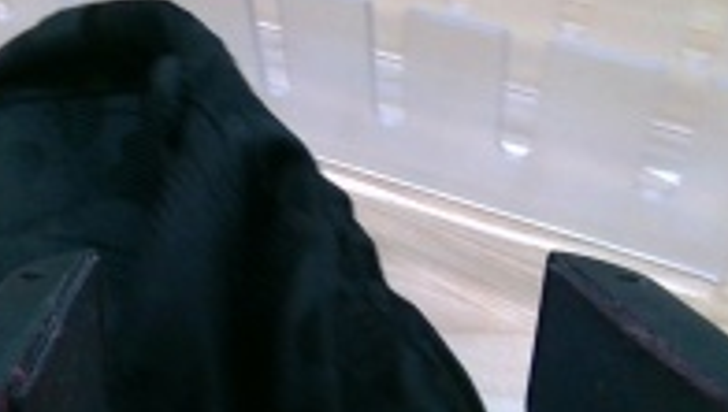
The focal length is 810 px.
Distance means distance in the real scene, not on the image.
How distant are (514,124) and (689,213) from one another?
52 mm

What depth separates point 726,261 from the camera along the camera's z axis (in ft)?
0.783

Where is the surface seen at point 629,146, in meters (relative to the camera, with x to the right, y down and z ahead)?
(0.068, -0.015, 0.225)

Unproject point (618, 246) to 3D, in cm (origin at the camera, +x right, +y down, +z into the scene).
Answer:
(7.4, 1.3, 25.0)

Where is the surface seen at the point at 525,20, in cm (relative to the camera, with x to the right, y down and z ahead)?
(5.2, -6.1, 28.6)

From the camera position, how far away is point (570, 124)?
8.95 inches

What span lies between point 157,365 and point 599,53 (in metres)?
0.144

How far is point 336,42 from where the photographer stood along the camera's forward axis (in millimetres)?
241

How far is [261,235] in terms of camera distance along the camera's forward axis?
130mm

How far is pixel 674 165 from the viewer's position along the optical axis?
0.731 ft

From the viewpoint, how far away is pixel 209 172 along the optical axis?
129mm

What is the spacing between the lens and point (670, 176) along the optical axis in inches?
8.88

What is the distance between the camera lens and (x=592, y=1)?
0.896 ft

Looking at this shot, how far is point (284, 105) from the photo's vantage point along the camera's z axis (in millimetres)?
264
